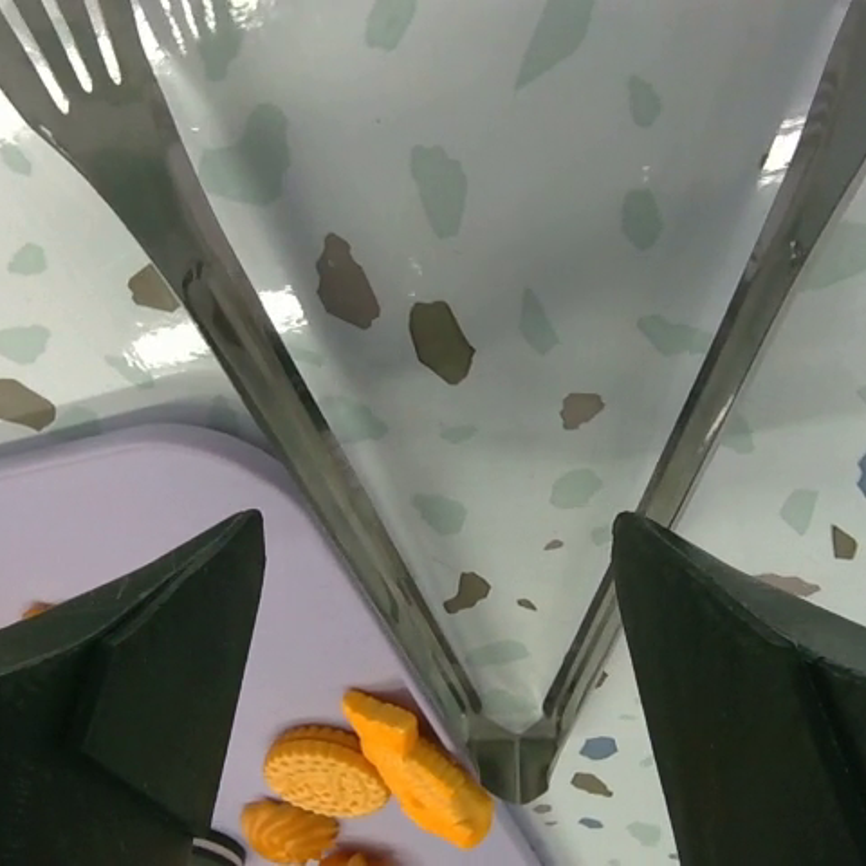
The gap from the gripper tips to the orange cookie at x=287, y=834 is around 20.6 cm.
